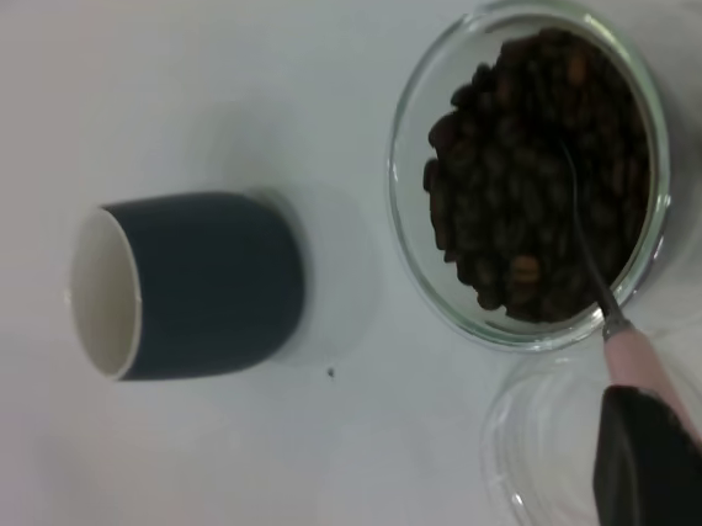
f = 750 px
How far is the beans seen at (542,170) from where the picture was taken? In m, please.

0.200

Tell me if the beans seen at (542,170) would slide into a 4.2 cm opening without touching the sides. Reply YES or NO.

NO

